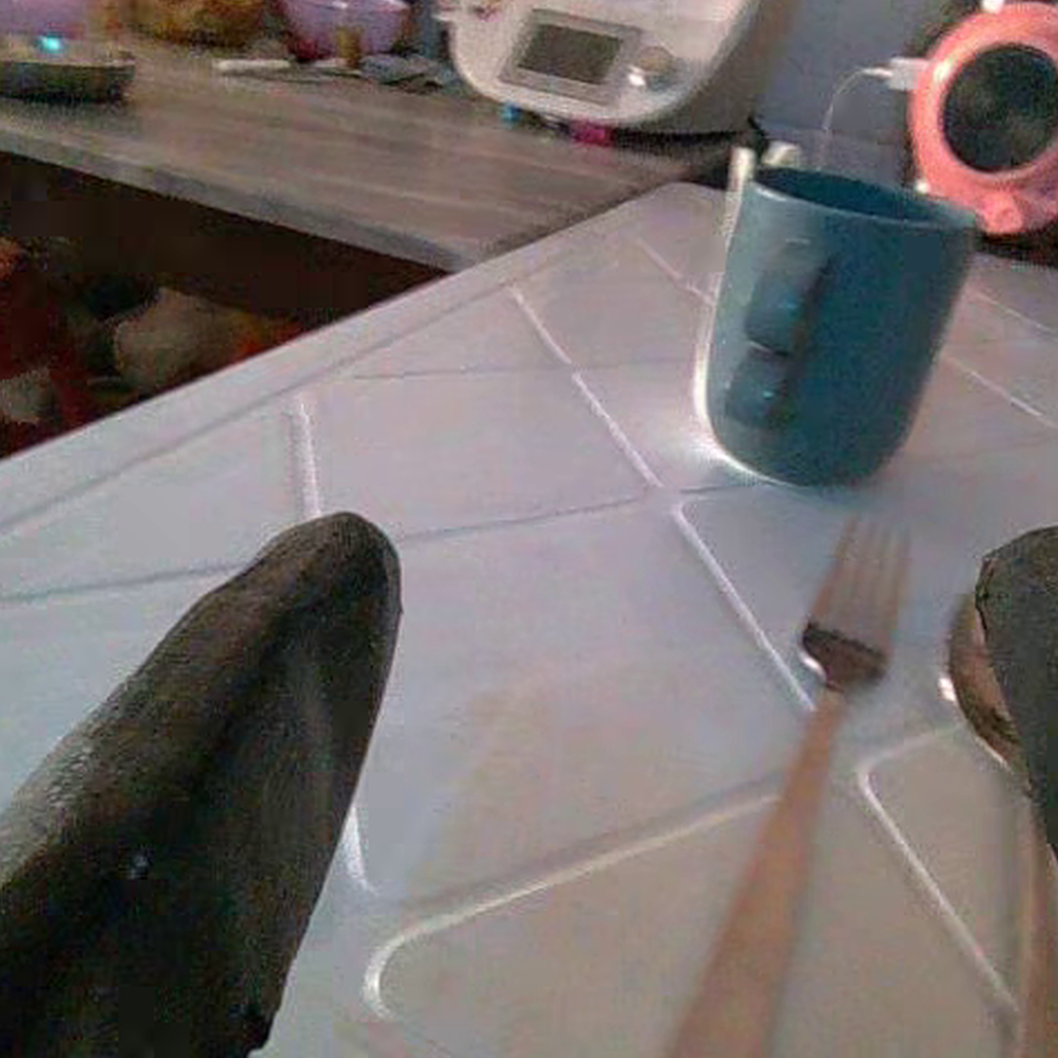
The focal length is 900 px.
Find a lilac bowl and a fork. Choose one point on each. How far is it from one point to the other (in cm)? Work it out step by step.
Lilac bowl: pixel (309, 21), depth ~ 96.6 cm
Fork: pixel (731, 1023), depth ~ 13.1 cm
Offset in the image plane ~ 69.4 cm
Depth offset = 96.6 - 13.1 = 83.5 cm
Distance = sqrt(offset in the image plane**2 + depth offset**2) = sqrt(69.4**2 + 83.5**2) = 108.6 cm
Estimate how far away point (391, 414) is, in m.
0.291
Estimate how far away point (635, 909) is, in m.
0.146
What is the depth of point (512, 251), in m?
0.496
